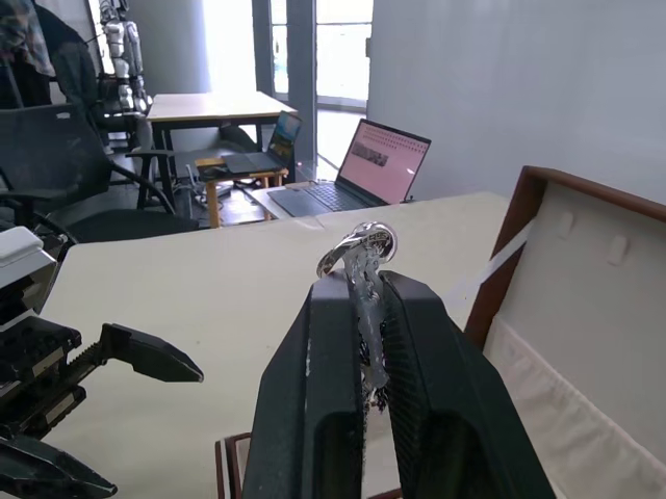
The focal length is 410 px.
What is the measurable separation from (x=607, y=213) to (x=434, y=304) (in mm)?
196

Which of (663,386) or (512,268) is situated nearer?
(663,386)

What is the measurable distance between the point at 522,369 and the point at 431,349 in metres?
0.247

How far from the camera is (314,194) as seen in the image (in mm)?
1189

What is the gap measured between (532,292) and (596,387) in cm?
6.6

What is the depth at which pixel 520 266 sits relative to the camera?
0.277m

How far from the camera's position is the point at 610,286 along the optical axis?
22.1 centimetres

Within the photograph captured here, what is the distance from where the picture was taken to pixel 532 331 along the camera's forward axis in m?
0.271

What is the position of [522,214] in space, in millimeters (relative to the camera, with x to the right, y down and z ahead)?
(124, -21, 263)

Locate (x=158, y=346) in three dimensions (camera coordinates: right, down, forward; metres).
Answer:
(-0.104, 0.060, 0.245)

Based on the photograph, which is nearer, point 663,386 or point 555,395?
point 663,386

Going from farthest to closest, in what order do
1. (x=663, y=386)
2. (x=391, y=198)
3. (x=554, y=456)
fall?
(x=391, y=198), (x=554, y=456), (x=663, y=386)

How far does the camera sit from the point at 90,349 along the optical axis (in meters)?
0.249

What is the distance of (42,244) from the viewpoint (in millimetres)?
212

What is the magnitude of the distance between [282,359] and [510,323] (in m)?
0.259

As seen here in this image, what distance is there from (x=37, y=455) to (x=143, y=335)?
84 millimetres

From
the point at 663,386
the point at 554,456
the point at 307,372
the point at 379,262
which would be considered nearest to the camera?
the point at 307,372

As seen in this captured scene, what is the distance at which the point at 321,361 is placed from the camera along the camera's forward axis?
65 mm

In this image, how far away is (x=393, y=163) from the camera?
1107 mm

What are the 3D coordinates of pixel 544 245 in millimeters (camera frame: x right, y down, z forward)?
(137, -1, 259)

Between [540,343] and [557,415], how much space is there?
0.044 m

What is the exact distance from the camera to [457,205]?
814 millimetres

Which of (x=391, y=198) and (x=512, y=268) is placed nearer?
(x=512, y=268)
